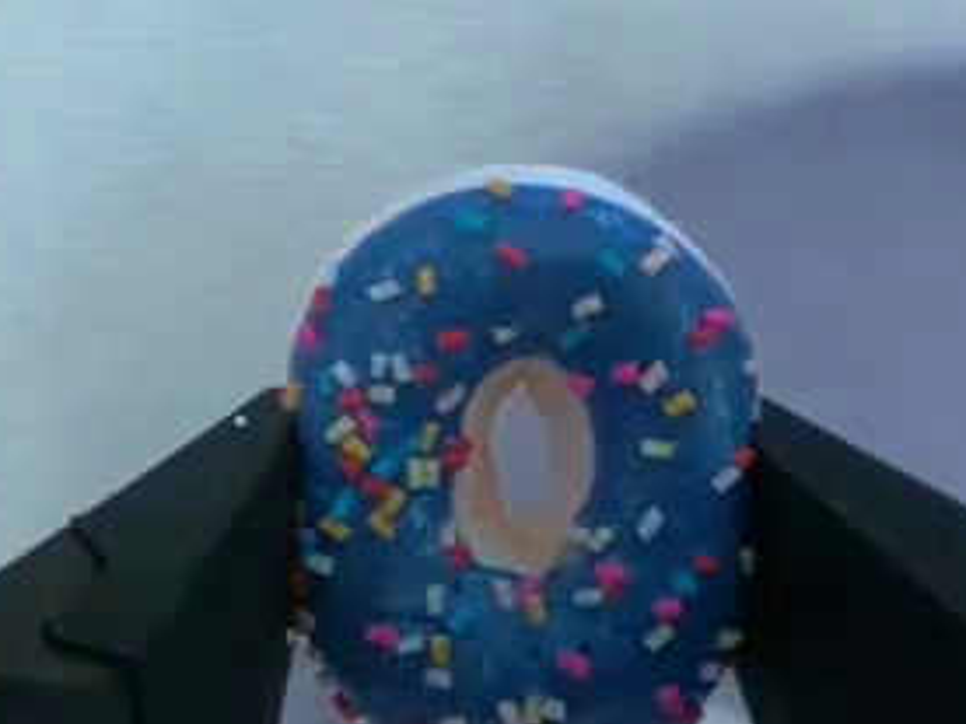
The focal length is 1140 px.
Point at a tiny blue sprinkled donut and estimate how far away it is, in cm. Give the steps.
Pixel: (519, 624)
Edges: (302, 482), (750, 482)
Size in the image = 750 - 302 = 448 px
True size: about 3.6 cm
Distance from the camera = focal length * true size / size in the image = 1140 * 3.6 / 448 = 9.2 cm
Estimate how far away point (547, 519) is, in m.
0.091
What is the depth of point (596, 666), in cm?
8.8
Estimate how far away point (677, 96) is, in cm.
14.6
